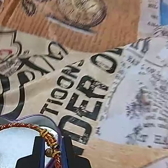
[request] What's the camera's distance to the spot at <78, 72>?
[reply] 25.6 cm
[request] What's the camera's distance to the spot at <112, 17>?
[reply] 45.0 cm
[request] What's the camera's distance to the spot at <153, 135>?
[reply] 18.9 cm
